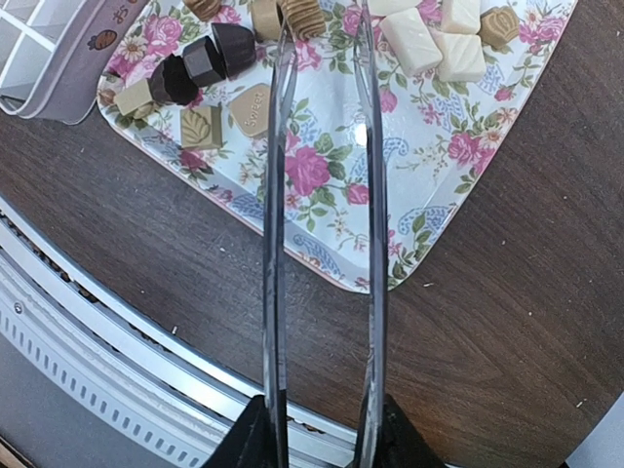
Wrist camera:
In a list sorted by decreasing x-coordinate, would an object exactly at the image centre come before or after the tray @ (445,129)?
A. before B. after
B. after
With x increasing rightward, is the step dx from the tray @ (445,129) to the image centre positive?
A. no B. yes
A. no
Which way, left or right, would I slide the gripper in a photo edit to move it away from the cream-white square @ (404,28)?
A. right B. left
B. left
